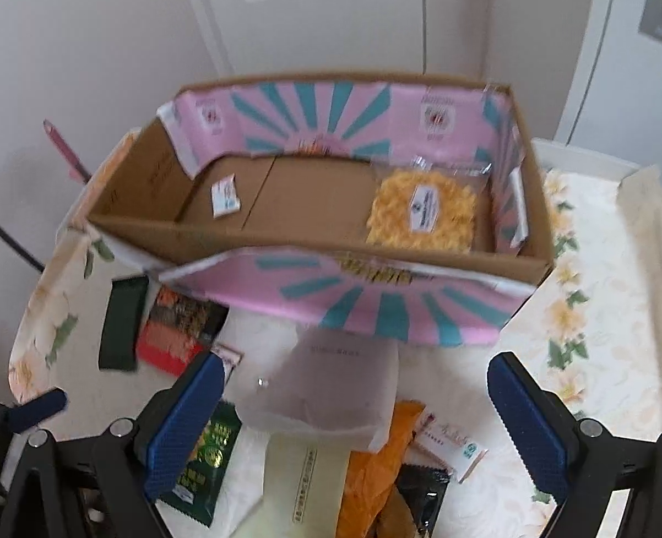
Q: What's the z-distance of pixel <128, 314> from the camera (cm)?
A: 28 cm
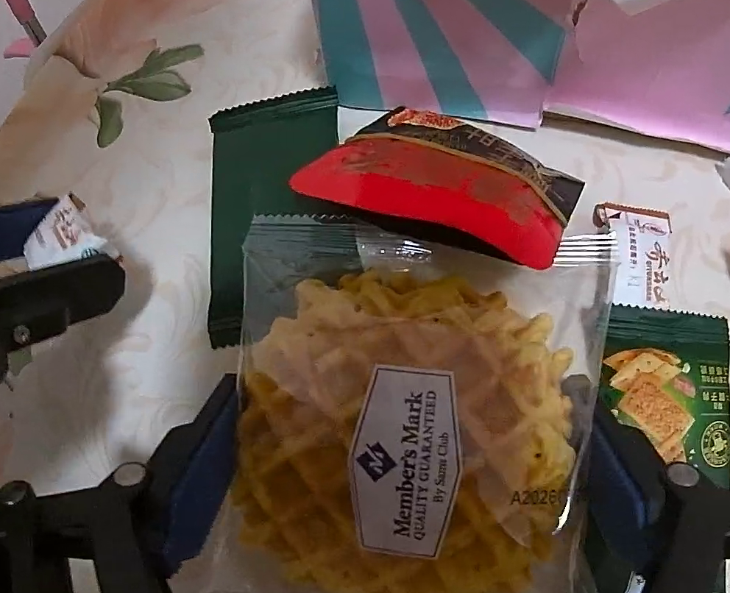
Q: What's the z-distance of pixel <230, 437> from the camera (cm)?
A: 10 cm
